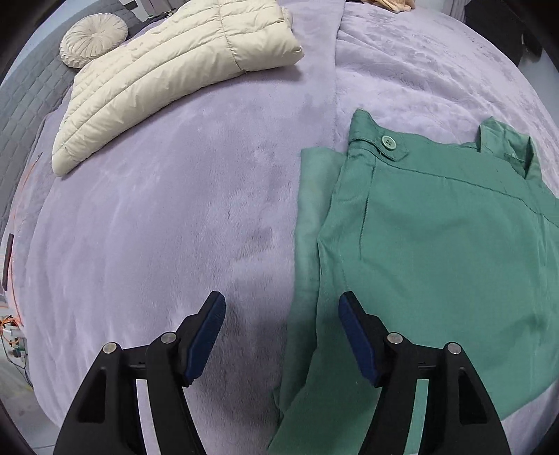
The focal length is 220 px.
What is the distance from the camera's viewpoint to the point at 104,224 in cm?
13.5

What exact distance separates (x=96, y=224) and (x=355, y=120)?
229 millimetres

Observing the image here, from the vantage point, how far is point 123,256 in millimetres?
124

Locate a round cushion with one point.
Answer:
(93, 38)

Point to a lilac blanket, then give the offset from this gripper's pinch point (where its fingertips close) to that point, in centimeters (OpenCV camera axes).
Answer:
(157, 228), offset (-7.9, -4.1, -0.6)

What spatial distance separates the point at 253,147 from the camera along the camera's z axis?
0.139 meters

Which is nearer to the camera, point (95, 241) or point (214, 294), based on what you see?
point (214, 294)

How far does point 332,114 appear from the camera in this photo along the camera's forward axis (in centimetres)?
15.3

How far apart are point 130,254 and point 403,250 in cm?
17.5

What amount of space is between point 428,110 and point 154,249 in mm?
253

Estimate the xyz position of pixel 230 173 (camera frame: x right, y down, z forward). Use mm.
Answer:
(-31, -41, 132)

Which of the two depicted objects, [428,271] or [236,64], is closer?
[428,271]

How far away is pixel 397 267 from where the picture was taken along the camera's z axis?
10.7cm

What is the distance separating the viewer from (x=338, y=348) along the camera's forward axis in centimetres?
9.5

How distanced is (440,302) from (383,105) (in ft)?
0.535

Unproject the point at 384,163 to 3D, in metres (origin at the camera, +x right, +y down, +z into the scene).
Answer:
(0.072, -0.050, 0.127)

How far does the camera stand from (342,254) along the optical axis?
112mm

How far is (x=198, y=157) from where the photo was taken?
13.5cm

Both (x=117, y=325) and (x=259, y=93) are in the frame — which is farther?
(x=259, y=93)

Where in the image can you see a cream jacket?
(174, 70)
